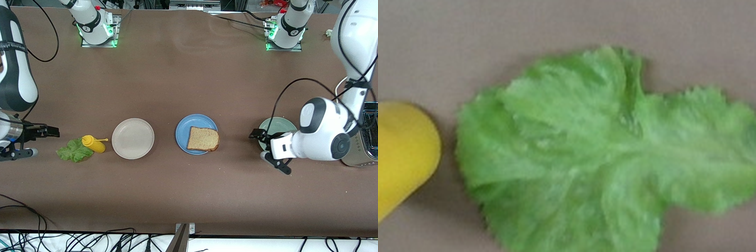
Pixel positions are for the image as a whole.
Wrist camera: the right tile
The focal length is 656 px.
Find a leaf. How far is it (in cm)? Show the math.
Position in the image: (610, 158)
Endpoints: (482, 215), (724, 95)
Span in the image = √((724 - 482)² + (215 - 95)²) = 270 px
Physical span ≈ 13.8 cm
Distance = focal length · physical span / span in the image = 656 · 13.8 / 270 = 33.5 cm
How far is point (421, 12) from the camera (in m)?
0.327
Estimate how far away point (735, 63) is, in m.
0.326
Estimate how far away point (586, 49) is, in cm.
32.1
